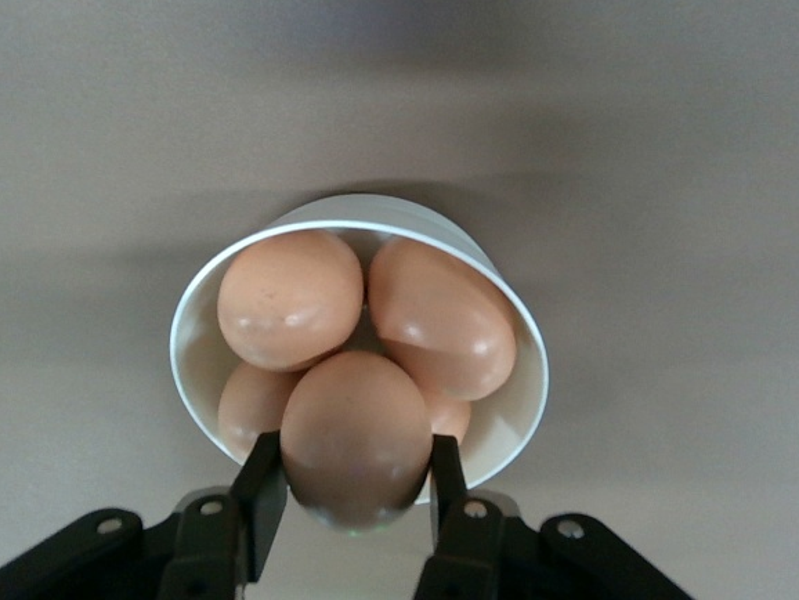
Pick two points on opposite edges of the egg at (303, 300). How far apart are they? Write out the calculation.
Real span ≈ 4.2 cm
Edge pixels: (217, 300), (362, 300)
Span in pixels = 362 − 217 = 145 px
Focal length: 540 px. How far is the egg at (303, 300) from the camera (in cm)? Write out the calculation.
Depth = focal length × real span ÷ span in pixels = 540 × 4.2 ÷ 145 = 15.6 cm
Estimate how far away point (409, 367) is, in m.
0.164
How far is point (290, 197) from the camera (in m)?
0.185
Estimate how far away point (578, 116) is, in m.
0.165
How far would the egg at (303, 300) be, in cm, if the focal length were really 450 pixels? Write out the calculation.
Depth = focal length × real span ÷ span in pixels = 450 × 4.2 ÷ 145 = 13.0 cm
